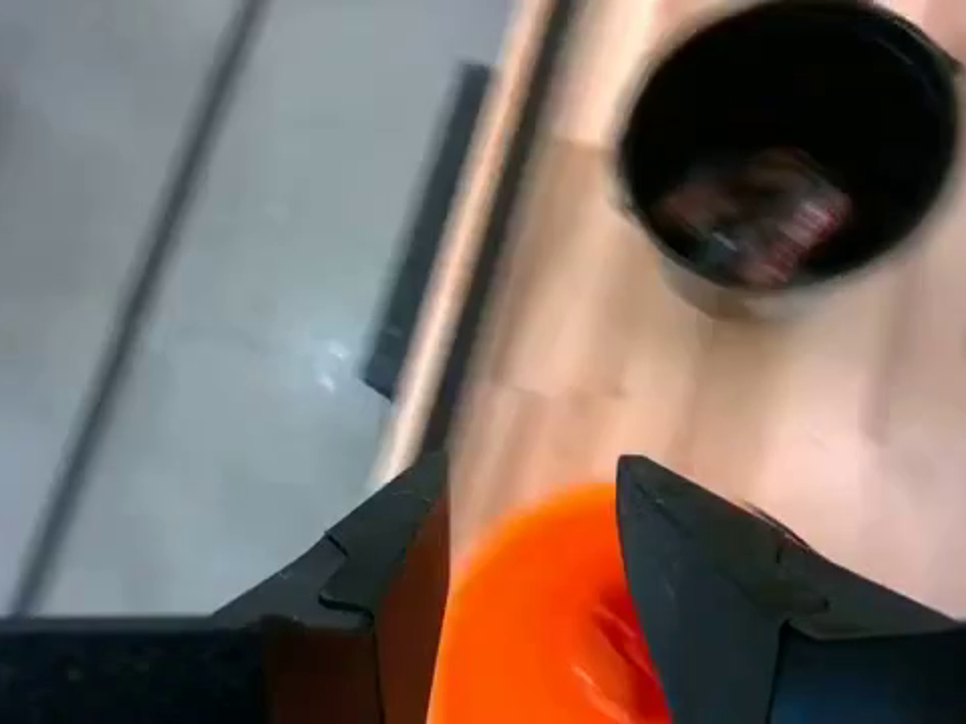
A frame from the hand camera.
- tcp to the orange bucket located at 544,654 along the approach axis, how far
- ~7.3 inches.
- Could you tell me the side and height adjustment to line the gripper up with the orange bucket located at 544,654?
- 1.0 inches to the right and 8.4 inches down.
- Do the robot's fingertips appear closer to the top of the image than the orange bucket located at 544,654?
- Yes.
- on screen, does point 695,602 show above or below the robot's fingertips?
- Below.
